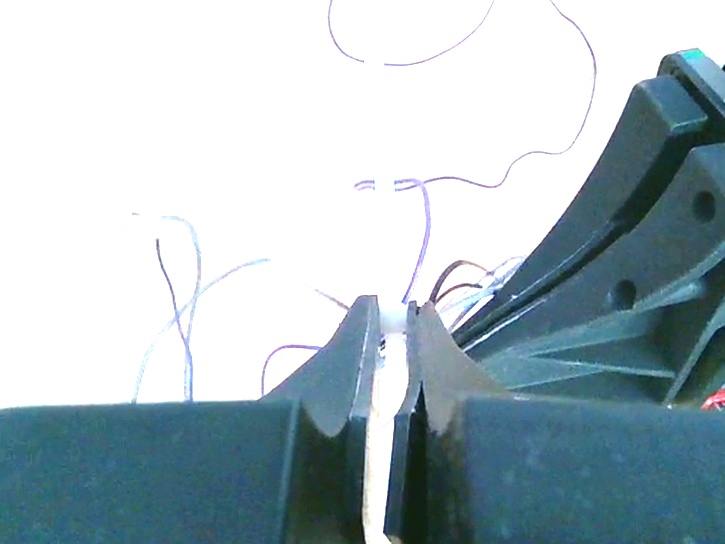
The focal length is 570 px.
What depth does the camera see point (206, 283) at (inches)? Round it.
13 inches
